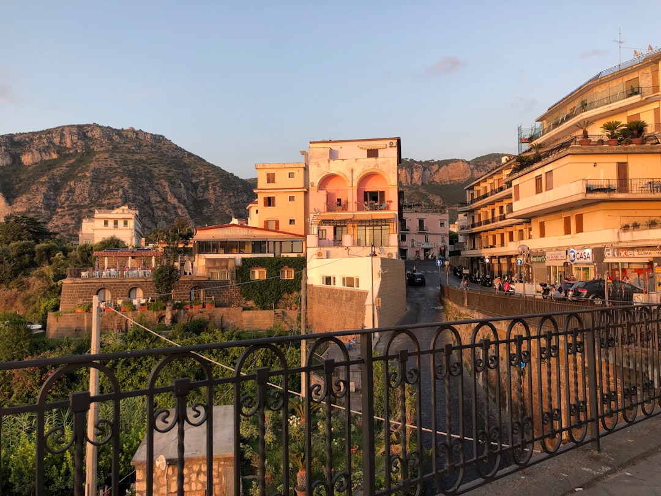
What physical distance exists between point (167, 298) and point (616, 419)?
32.1m

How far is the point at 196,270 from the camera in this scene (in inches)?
1414

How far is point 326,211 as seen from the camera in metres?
35.3

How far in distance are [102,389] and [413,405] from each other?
14.6m

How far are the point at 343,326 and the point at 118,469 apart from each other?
2485cm

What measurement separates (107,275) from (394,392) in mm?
28332

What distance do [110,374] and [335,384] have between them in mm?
1224

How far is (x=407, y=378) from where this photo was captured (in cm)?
284

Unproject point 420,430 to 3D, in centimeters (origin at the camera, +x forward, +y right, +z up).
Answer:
(286, 62, -126)

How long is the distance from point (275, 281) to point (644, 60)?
29.8 metres

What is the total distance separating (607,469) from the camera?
3.30 metres

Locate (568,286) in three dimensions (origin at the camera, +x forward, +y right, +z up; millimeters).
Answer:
(19203, 11088, -1808)

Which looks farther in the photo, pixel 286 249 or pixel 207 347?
pixel 286 249

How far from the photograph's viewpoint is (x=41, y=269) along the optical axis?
39.5 meters

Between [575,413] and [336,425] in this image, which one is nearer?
[575,413]

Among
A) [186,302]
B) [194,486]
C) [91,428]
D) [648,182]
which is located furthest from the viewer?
[186,302]

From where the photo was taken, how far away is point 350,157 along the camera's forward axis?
118 feet

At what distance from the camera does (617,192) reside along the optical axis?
893 inches

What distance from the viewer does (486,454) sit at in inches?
119

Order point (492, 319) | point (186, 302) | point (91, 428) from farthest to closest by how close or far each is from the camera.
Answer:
1. point (186, 302)
2. point (91, 428)
3. point (492, 319)

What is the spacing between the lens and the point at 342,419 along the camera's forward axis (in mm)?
12828

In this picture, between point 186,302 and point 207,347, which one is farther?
point 186,302

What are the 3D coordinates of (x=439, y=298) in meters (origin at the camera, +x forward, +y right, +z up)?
(32.19, 8.47, -3.94)
